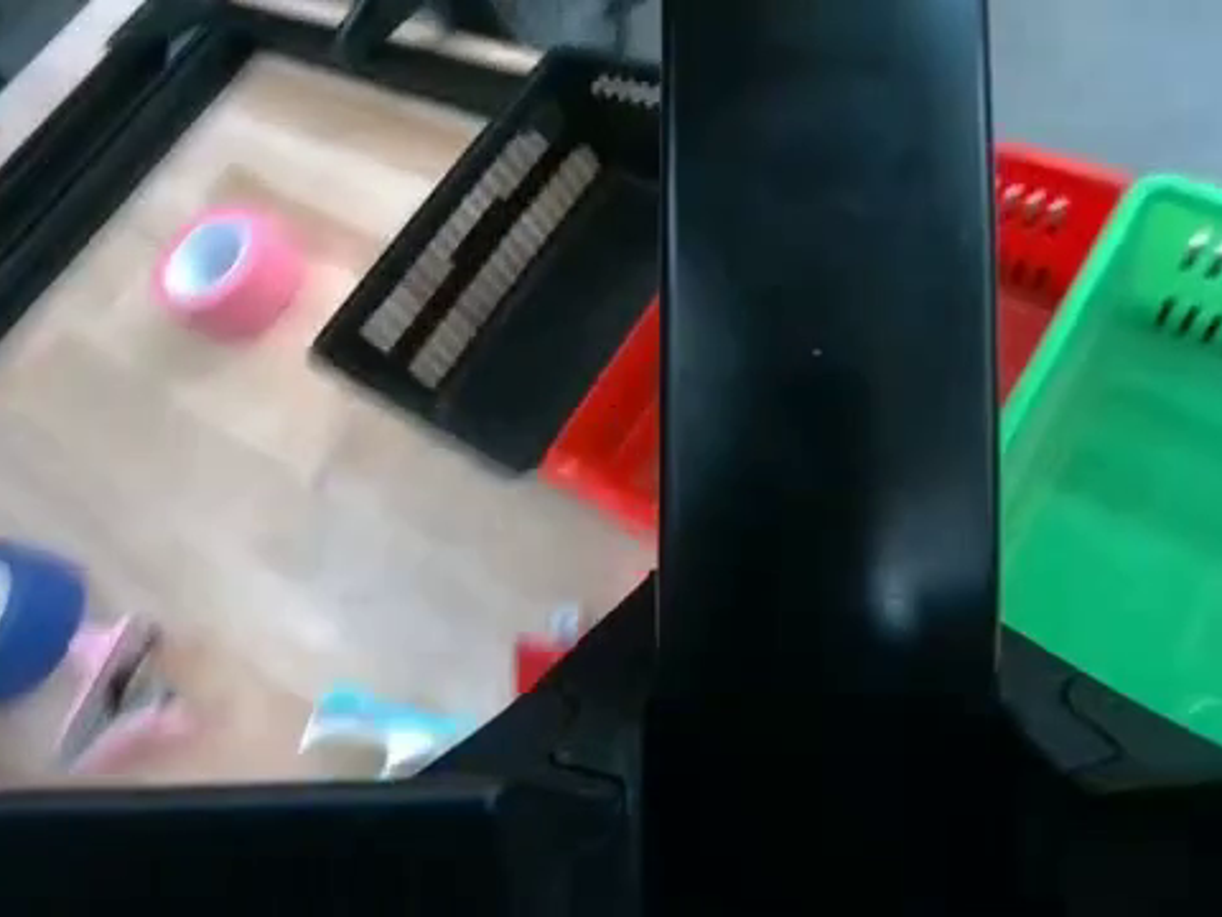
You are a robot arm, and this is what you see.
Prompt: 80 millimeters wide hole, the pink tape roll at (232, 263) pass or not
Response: Yes

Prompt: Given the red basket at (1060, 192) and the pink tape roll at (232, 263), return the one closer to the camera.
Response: The red basket

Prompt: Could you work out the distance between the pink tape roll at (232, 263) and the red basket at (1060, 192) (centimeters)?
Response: 34.7 centimeters

